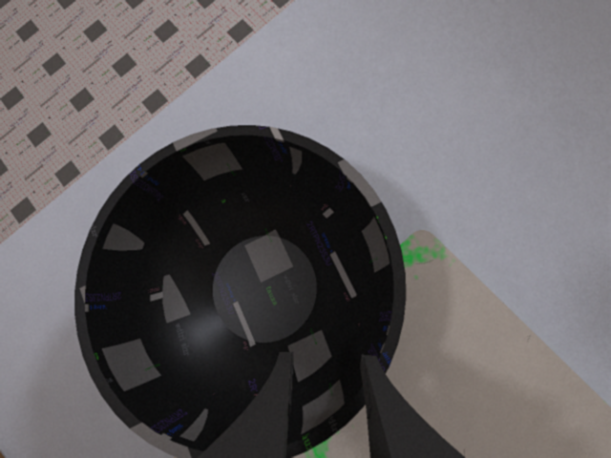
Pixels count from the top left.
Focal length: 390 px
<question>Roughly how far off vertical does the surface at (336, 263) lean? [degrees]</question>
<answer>Approx. 49 deg.</answer>
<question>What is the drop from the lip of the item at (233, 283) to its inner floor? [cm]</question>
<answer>Approx. 6 centimetres.</answer>
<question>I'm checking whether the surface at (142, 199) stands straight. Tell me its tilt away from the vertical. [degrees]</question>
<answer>Approx. 6 deg.</answer>
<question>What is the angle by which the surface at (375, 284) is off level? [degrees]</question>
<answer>Approx. 66 deg.</answer>
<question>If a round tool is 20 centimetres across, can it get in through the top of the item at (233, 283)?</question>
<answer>No.</answer>
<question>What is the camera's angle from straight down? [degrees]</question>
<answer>Approx. 12 deg.</answer>
